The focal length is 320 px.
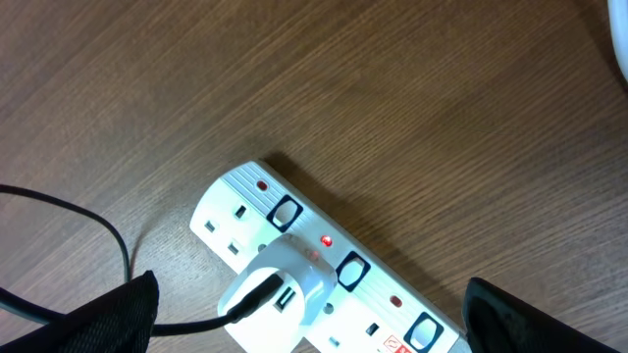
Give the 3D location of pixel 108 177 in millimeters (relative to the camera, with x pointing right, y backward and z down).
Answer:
(-171, -266, 2)

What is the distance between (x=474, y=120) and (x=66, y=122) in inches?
12.78

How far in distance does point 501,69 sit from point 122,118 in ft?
0.91

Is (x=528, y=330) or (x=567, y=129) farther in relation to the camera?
(x=567, y=129)

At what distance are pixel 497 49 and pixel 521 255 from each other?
0.12 meters

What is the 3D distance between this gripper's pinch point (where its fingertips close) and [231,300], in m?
0.09

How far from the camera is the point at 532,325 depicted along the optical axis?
0.07m

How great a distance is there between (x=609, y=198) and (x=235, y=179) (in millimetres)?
218

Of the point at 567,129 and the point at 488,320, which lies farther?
the point at 567,129

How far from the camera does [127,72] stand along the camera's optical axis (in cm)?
25.6

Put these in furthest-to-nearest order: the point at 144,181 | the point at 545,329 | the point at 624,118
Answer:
the point at 144,181 → the point at 624,118 → the point at 545,329

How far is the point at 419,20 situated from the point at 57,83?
30.2 centimetres

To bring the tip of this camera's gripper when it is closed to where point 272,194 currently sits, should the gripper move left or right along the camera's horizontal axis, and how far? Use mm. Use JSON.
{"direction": "left", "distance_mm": 25}

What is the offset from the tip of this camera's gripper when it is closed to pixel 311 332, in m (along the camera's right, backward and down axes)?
(0.000, -0.103, 0.064)

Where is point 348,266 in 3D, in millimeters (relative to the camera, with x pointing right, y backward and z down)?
(23, -194, 55)

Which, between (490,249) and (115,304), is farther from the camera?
(490,249)

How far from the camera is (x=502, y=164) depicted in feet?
0.62

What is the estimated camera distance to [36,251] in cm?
29.2

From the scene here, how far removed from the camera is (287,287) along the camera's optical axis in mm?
164

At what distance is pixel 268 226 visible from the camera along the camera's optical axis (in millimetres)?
202

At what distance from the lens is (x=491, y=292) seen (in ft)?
0.27

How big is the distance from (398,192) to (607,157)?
0.372ft

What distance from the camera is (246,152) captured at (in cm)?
23.1

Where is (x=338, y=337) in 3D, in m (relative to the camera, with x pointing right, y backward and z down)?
(0.016, -0.194, 0.099)

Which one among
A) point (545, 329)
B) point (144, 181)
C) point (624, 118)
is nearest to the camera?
point (545, 329)

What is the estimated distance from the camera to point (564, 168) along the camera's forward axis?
179mm

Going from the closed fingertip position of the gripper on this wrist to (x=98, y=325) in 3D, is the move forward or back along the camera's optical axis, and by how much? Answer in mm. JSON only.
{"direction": "back", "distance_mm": 26}
